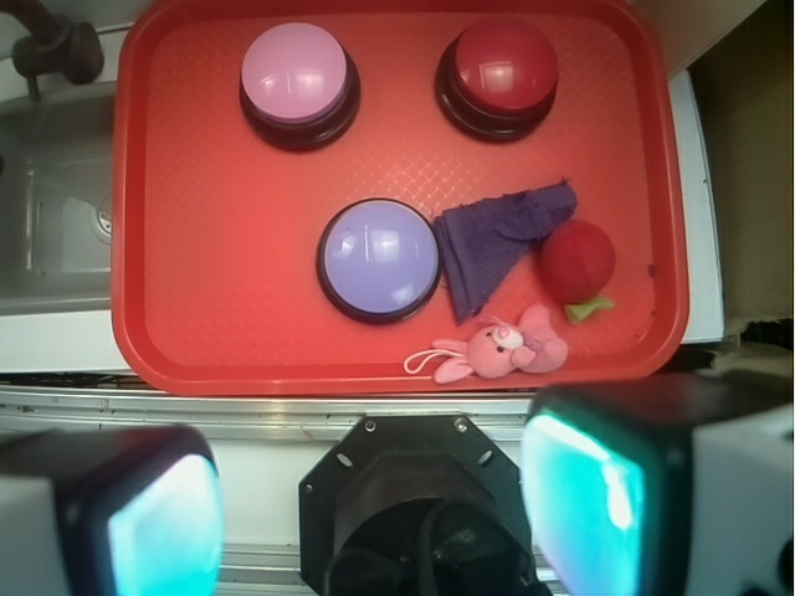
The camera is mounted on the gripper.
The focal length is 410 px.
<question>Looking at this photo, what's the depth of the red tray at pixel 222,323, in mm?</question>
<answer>292 mm</answer>
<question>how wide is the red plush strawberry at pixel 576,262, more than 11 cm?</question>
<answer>no</answer>
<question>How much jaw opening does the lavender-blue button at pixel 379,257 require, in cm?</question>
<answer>8.0 cm</answer>
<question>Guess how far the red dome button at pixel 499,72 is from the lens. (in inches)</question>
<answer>10.4 in</answer>
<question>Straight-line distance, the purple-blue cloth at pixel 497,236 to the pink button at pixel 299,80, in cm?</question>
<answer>16.8 cm</answer>
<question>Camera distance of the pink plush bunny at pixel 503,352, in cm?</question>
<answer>26.0 cm</answer>
